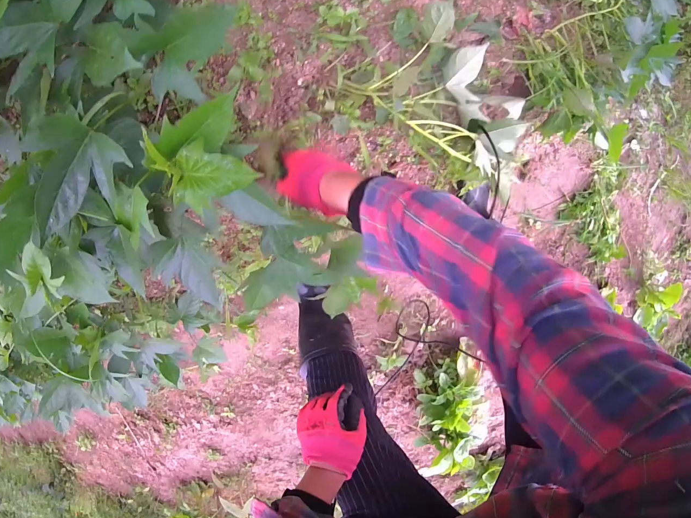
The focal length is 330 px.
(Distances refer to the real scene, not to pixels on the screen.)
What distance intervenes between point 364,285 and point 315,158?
0.226m

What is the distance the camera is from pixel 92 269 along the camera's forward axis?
0.304 metres

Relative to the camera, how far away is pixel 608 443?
11.0 cm

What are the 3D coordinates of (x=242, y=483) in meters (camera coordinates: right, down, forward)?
(-0.442, 0.919, 1.091)

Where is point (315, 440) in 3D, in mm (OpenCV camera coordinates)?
(-45, 249, 406)

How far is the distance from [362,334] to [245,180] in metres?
0.742

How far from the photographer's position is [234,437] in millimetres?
1071

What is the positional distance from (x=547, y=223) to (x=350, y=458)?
0.850 m

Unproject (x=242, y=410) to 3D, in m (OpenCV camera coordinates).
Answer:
(-0.363, 0.522, 1.029)

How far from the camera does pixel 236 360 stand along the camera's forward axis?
0.980 meters

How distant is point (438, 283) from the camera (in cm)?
27.3

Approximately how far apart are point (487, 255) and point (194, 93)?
10.74 inches

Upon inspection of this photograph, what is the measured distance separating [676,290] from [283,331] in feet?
4.222

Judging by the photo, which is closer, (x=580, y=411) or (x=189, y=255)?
(x=580, y=411)

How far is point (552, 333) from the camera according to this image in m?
0.177

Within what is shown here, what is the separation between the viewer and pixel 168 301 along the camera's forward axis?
2.086 ft

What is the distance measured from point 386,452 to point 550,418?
356 millimetres

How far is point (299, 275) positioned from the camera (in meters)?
0.467

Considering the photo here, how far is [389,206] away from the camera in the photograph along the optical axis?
0.316 meters
